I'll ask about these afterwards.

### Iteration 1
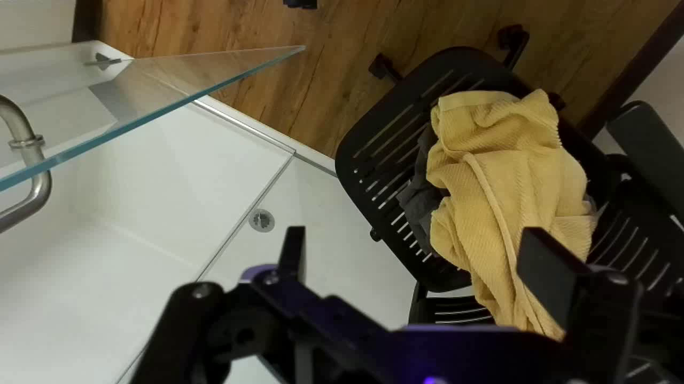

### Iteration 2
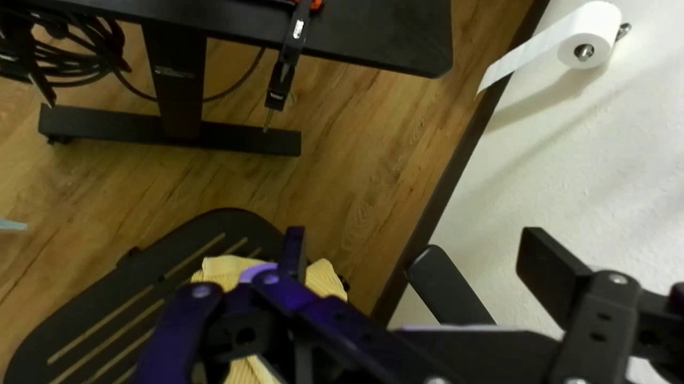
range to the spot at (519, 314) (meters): 0.71
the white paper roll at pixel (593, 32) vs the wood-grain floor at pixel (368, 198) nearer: white paper roll
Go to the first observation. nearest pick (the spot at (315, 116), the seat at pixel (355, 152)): seat at pixel (355, 152)

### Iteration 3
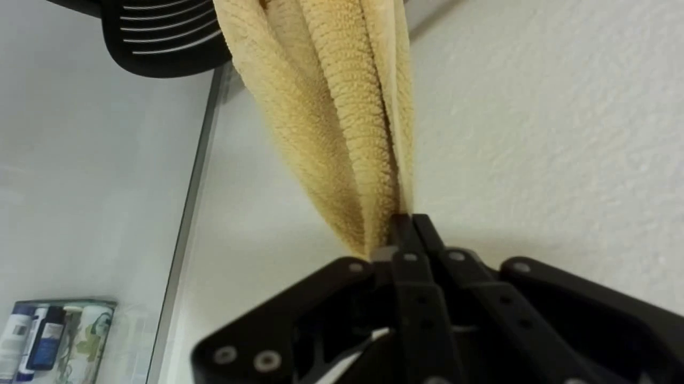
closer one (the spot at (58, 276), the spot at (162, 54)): spot at (162, 54)
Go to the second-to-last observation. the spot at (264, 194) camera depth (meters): 1.11
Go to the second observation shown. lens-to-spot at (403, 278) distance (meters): 1.15

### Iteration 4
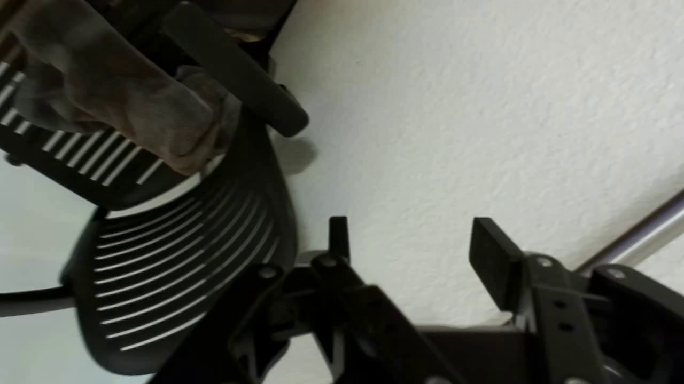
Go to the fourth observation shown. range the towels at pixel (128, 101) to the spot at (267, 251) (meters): 0.37
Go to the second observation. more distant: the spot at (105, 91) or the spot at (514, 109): spot at (514, 109)
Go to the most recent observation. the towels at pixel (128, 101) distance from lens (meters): 0.68
